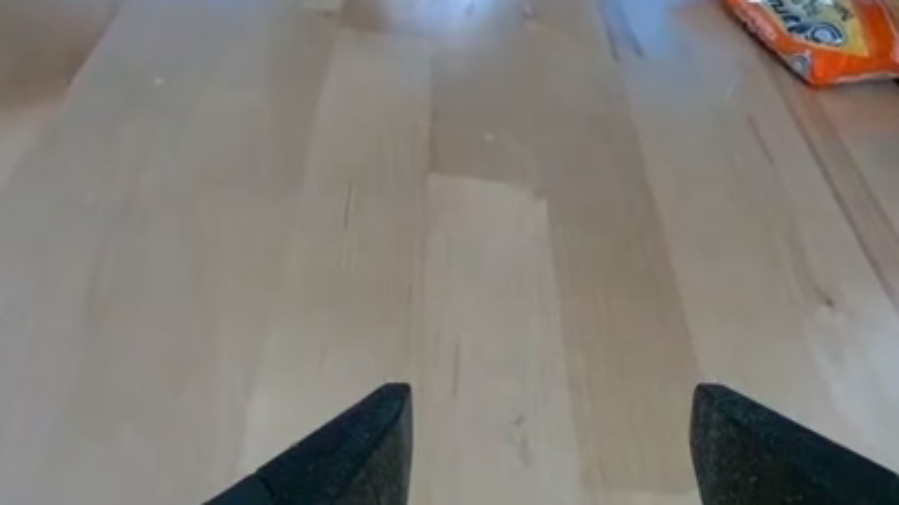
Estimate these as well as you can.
[request] Am I supposed to move up or down in my camera frame to point at the orange packet located at [848, 32]?
[reply] up
[request] is the orange packet located at [848, 32] left of the jaws
True or false?
[reply] false
[request] If the gripper moves 20 inches in the direction it points, is it still short of the orange packet located at [848, 32], or not? True or false?
[reply] false
